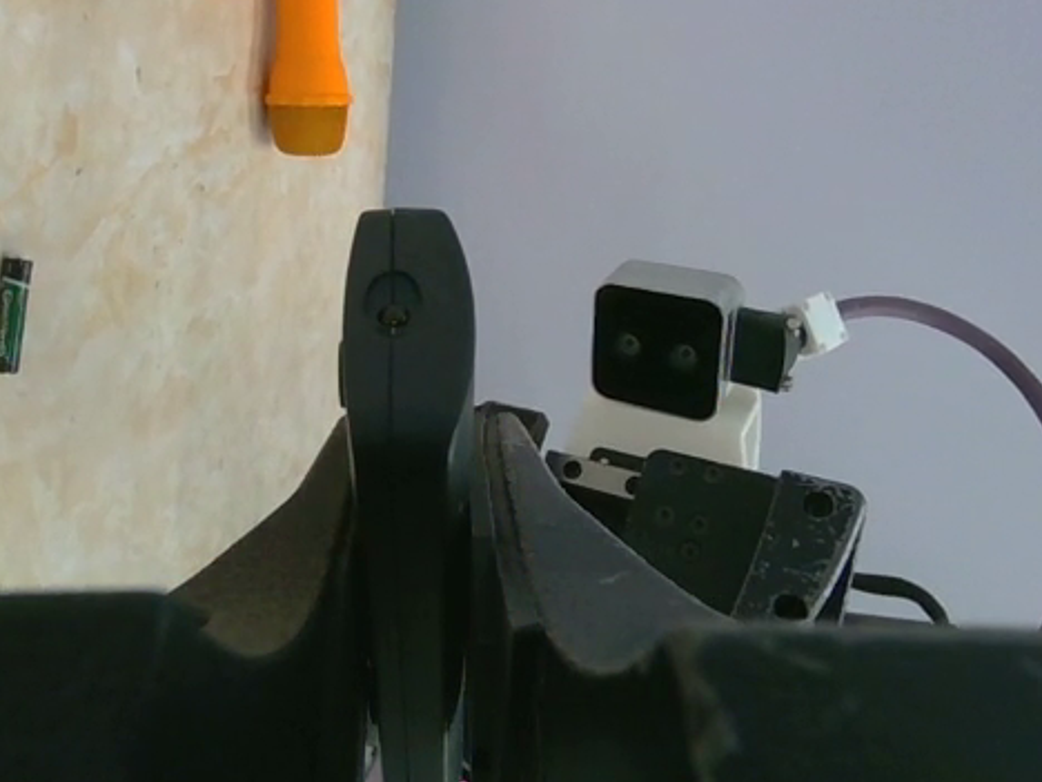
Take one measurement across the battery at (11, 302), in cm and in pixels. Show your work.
Real size ≈ 4.3 cm
Opposite edges: (2, 373), (17, 258)
Size in pixels = sqrt((17 - 2)^2 + (373 - 258)^2) = 116 px
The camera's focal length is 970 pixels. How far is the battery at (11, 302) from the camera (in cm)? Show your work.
Depth = focal length * real size / size in pixels = 970 * 4.3 / 116 = 36.0 cm
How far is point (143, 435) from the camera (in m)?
0.469
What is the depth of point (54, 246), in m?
0.383
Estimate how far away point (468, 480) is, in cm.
10.7
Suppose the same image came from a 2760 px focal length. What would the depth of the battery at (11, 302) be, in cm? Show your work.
Depth = focal length * real size / size in pixels = 2760 * 4.3 / 116 = 102.3 cm
